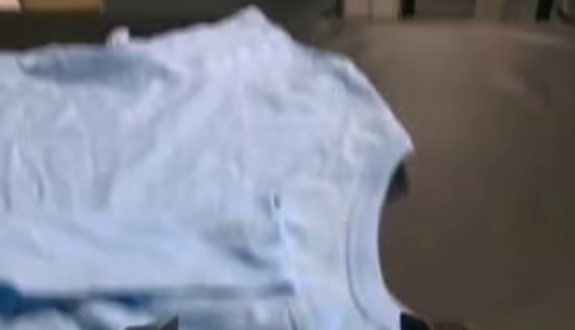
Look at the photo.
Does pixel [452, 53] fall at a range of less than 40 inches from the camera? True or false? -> True.
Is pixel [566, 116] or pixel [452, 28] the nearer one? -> Pixel [566, 116].
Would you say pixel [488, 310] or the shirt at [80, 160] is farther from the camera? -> The shirt at [80, 160].
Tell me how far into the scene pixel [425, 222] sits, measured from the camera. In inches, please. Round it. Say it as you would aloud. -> Thirteen inches.
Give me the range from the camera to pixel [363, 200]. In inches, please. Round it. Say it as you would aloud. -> Fourteen inches.
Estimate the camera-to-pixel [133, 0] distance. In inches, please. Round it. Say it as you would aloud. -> One hundred twenty-four inches.
